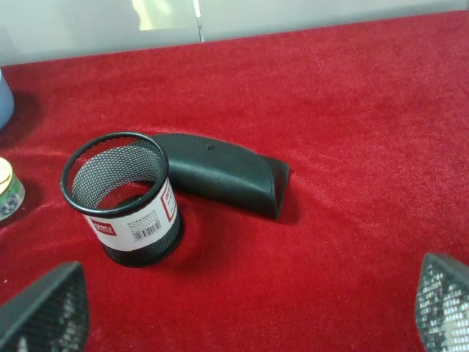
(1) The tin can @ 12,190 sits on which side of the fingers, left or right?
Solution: left
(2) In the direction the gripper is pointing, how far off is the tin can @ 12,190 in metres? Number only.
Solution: 0.327
